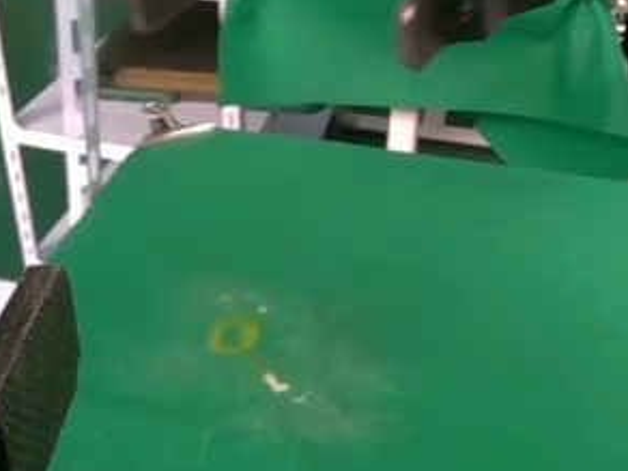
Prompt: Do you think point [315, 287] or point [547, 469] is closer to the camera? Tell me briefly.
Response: That would be point [547, 469].

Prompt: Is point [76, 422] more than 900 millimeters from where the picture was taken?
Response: No

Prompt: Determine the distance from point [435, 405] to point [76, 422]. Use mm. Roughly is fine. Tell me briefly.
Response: Just about 251 millimeters.

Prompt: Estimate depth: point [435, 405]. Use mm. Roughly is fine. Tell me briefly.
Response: It's about 672 millimeters away.

